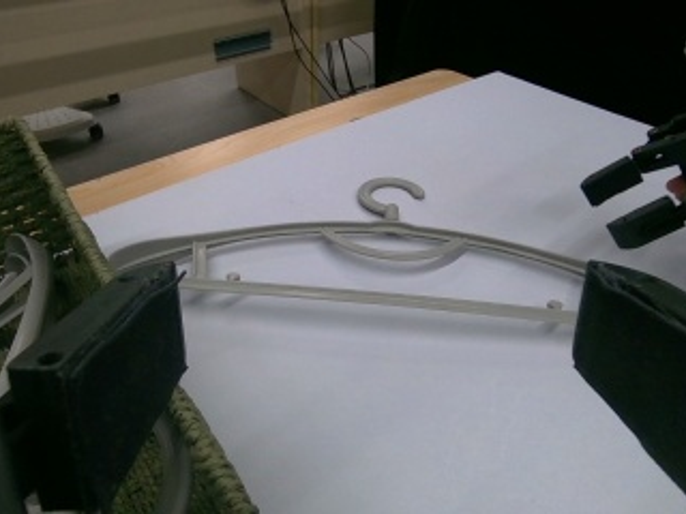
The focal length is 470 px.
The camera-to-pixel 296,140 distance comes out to 571mm.
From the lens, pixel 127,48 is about 1329mm away.
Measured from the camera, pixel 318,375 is 295mm away.
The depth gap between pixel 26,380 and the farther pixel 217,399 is 219mm.
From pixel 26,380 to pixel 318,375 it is 243mm.
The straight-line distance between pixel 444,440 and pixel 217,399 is 136mm.
